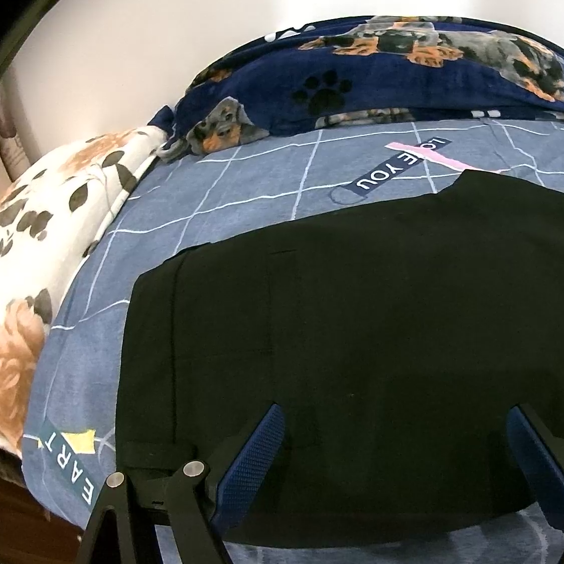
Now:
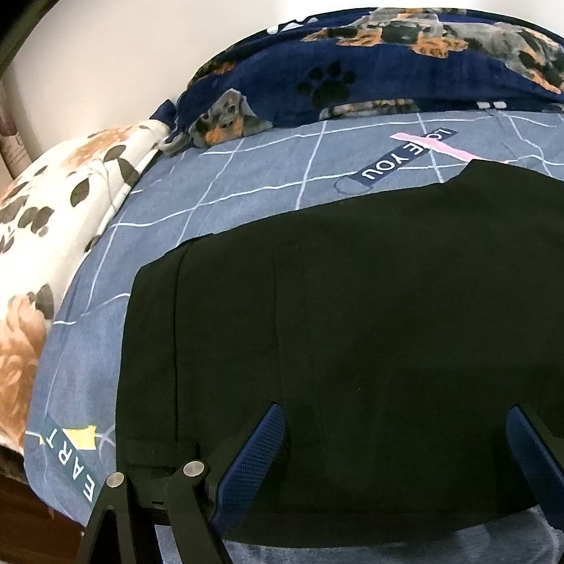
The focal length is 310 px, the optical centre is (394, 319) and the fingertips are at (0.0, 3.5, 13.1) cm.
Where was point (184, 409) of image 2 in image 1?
[181, 413]
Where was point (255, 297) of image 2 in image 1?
[248, 305]
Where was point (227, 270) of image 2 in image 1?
[220, 279]
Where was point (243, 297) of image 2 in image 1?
[236, 306]
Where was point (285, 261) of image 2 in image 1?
[277, 271]
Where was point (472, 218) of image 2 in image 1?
[463, 228]
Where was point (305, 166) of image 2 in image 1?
[301, 175]
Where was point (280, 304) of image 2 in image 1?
[272, 313]
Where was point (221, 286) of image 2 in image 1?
[215, 295]
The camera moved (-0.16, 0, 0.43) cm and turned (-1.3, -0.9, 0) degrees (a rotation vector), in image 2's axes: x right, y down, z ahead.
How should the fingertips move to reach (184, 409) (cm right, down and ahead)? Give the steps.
Same point in image 1: (181, 413)
Lens distortion: too large to triangulate
Estimated depth ≈ 12.4 cm
Right of the camera ≈ -10.5 cm
Down from the camera ≈ 4.5 cm
From the fingertips = (right, down, depth) - fingertips = (-10.5, 4.5, 12.4) - (0.0, 3.5, 13.1) = (-10.5, 1.0, -0.7) cm
Is that point where the fingertips would close? no
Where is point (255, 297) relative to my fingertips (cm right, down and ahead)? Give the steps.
Same point in image 1: (248, 305)
Lens distortion: too large to triangulate
Estimated depth ≈ 15.1 cm
Right of the camera ≈ -7.3 cm
Down from the camera ≈ -1.1 cm
From the fingertips = (right, down, depth) - fingertips = (-7.3, -1.1, 15.1) - (0.0, 3.5, 13.1) = (-7.3, -4.6, 2.0) cm
Is that point where the fingertips would close? no
